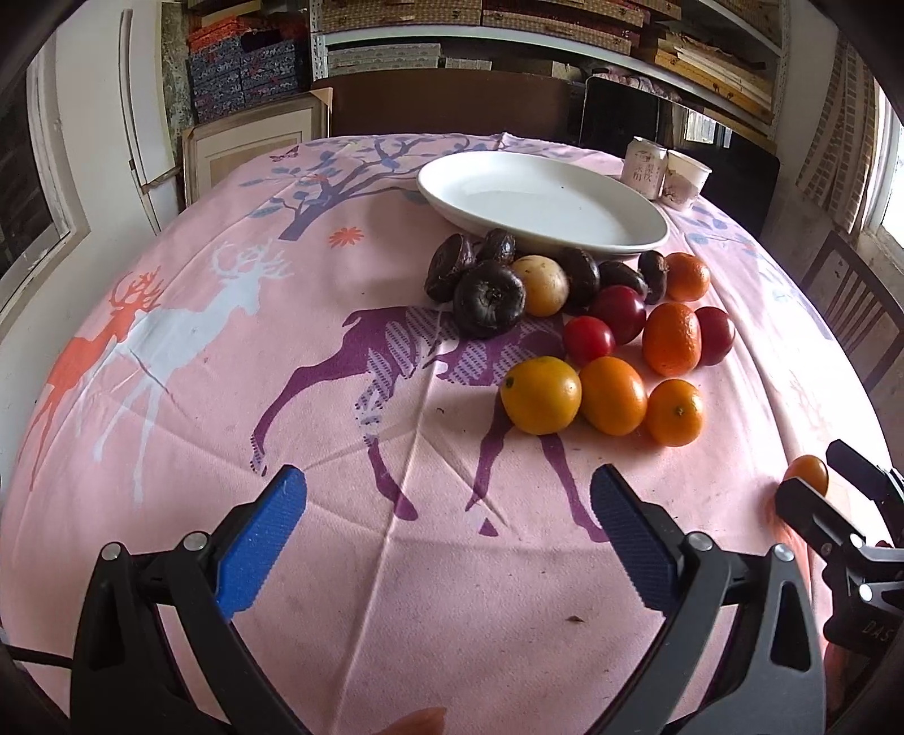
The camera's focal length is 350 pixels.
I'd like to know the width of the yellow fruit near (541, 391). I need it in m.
~0.036 m.
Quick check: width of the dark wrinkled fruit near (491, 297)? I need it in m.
~0.045 m.
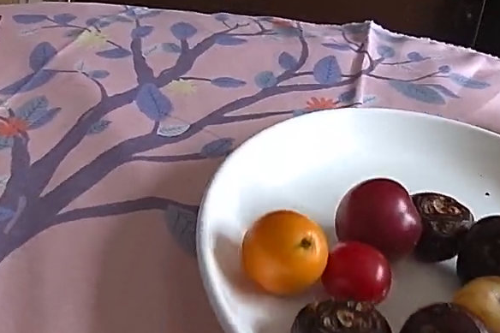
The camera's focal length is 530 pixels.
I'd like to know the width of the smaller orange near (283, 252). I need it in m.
~0.035 m.
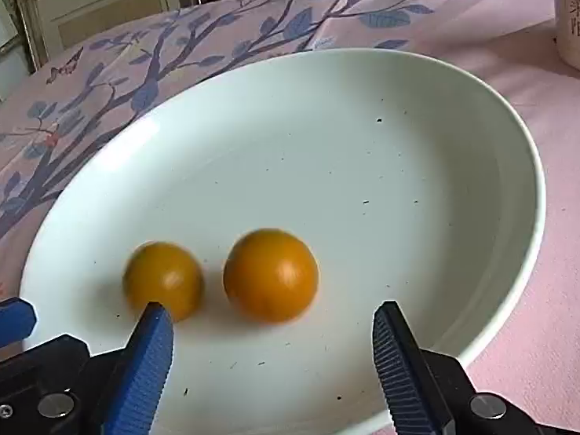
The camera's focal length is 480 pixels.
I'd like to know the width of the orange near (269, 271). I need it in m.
~0.036 m.
